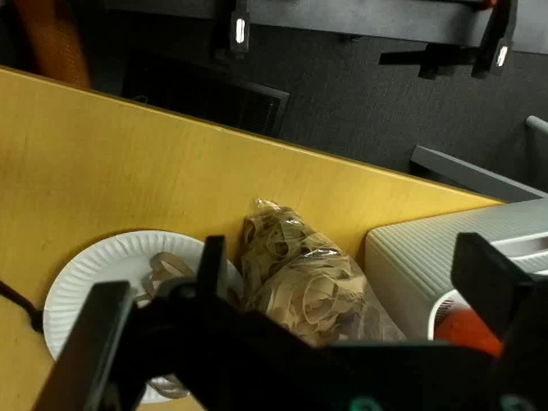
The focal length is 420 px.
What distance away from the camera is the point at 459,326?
1.731 feet

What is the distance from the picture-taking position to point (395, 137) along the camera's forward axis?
4.533ft

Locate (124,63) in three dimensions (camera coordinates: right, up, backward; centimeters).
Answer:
(-41.3, 39.3, -114.8)

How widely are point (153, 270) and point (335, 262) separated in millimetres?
209

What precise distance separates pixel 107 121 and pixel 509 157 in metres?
1.53

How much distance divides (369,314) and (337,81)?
1036 millimetres

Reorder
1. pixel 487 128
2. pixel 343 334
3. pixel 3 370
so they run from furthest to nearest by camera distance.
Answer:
pixel 487 128, pixel 3 370, pixel 343 334

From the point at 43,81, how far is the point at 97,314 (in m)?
0.35

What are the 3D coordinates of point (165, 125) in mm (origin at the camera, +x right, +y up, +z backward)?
(-107, 79, -412)

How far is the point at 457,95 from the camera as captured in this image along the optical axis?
1.38m

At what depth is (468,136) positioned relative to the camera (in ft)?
4.77

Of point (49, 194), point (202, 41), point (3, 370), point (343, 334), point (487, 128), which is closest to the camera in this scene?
point (343, 334)

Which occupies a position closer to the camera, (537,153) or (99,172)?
(99,172)

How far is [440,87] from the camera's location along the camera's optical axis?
1356 mm

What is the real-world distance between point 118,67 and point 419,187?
0.96m

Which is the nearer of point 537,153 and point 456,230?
point 456,230

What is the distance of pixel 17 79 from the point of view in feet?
1.23

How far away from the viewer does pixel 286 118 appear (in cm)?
127.3

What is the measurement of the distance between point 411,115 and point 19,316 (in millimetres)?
1238

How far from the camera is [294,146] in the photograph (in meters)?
0.45

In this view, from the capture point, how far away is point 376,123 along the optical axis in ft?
4.42

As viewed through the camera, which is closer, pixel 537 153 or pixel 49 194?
pixel 49 194

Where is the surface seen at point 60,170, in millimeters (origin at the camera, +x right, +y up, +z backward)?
(-209, 34, -405)
